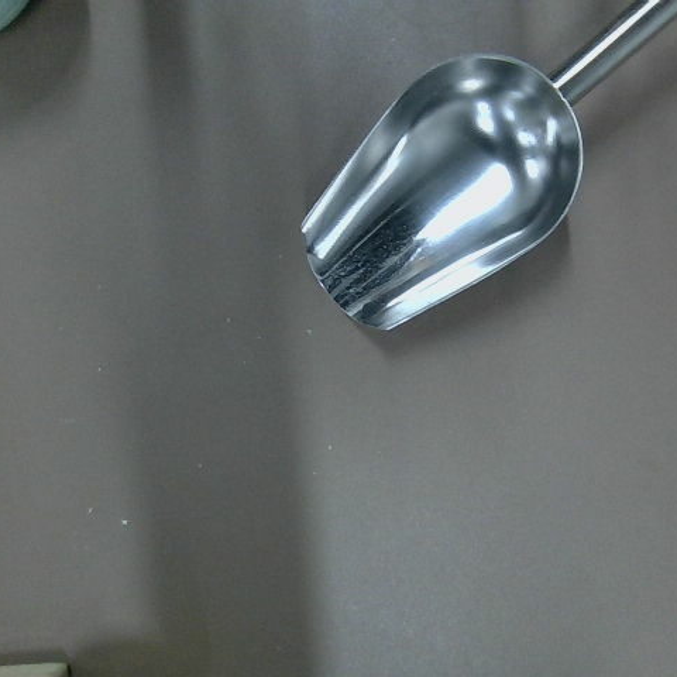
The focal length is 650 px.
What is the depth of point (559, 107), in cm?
30.7
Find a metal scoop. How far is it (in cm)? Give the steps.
Position in the image: (459, 182)
Opposite edges: (432, 69), (569, 207)
Apparent size = sqrt((569 - 432)**2 + (207 - 69)**2) = 194 px
Actual size ~ 9.3 cm
Distance from the camera = focal length * actual size / apparent size = 650 * 9.3 / 194 = 31.2 cm
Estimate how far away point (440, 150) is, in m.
0.324
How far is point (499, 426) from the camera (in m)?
0.350
